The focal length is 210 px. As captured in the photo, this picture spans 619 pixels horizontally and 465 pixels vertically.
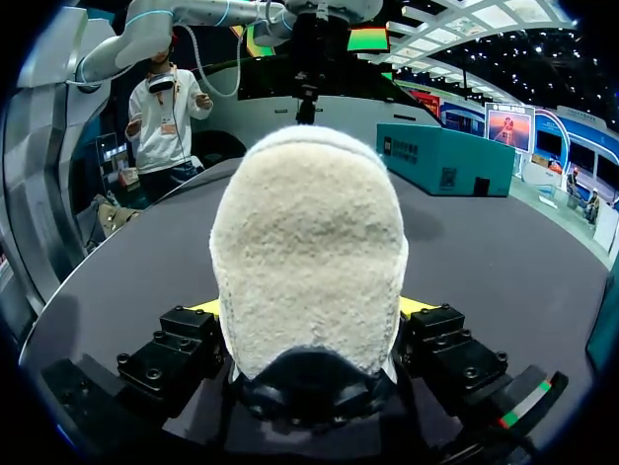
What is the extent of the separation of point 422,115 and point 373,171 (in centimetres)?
307.5

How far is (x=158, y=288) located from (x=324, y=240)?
19.2 centimetres

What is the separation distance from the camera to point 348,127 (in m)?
2.302

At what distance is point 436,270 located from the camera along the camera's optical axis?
0.583ft

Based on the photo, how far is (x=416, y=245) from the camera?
8.64 inches

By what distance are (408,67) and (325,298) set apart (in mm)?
5611

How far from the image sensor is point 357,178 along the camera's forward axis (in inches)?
2.36

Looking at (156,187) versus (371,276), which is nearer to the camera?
(371,276)

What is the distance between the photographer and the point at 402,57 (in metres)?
3.292

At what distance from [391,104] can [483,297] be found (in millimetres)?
2801

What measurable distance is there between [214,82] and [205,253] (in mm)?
2889

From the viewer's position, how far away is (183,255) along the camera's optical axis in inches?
8.44

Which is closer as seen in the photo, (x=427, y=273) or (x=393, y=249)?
(x=393, y=249)

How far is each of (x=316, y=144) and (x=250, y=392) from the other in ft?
0.281

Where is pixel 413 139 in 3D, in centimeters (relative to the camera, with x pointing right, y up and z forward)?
(24.2, 21.4, 41.1)

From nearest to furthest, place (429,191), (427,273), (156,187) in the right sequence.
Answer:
(427,273)
(429,191)
(156,187)

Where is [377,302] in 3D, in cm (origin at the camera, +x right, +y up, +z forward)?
(2.2, -2.3, 6.2)

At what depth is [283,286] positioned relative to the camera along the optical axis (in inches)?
2.41

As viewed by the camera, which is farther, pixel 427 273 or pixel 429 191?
pixel 429 191

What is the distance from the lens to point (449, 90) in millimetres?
3540

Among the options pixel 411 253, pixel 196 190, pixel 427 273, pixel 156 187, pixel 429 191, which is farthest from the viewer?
pixel 156 187

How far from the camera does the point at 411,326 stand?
77 millimetres

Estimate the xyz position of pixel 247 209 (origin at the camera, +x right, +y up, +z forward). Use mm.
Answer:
(-19, 7, 61)
